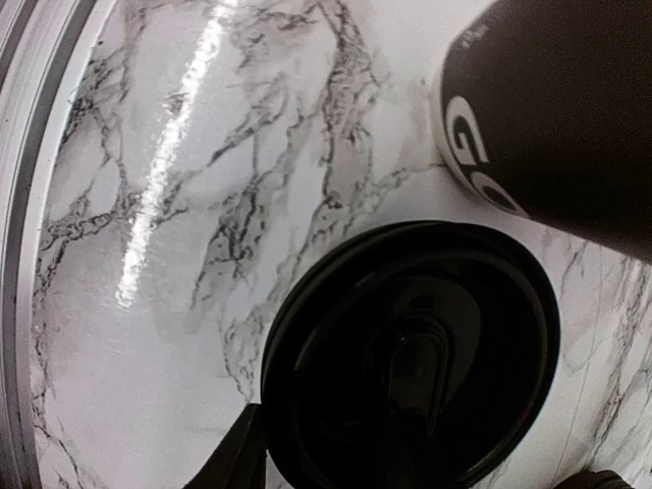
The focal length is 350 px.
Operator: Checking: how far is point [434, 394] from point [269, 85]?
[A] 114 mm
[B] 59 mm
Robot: A
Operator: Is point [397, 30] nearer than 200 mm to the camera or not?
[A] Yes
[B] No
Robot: A
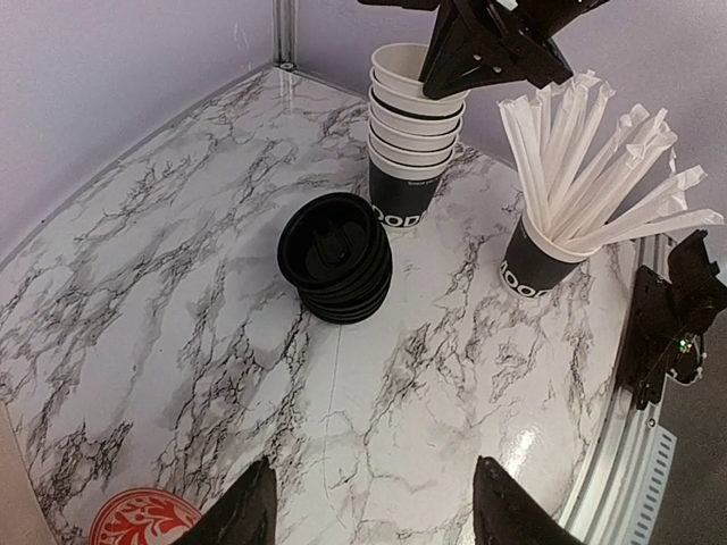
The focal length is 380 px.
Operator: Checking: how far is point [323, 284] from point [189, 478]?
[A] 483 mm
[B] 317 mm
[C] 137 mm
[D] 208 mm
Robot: D
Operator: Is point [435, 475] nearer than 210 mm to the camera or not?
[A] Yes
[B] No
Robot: B
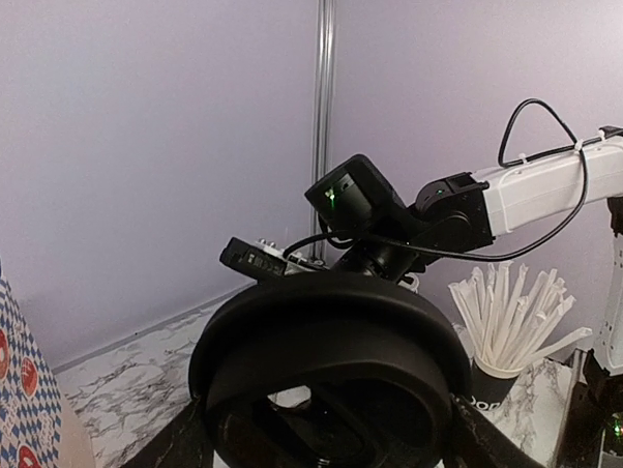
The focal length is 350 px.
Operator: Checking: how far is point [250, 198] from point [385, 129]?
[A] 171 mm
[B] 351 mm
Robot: B
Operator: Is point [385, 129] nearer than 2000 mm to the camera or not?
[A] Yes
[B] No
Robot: A
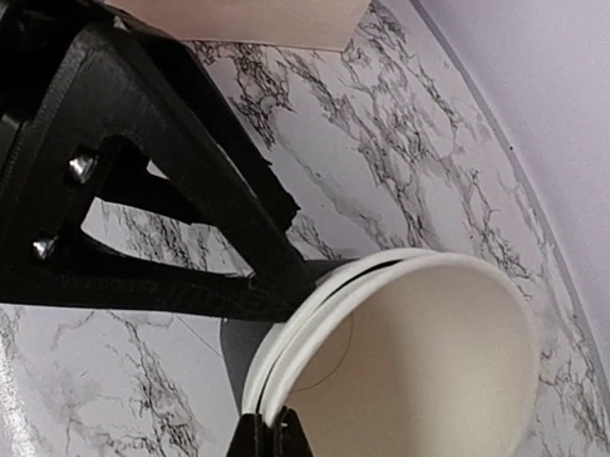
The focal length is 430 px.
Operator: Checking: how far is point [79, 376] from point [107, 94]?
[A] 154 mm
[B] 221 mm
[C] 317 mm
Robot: C
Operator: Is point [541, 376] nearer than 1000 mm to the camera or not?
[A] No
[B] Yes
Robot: B
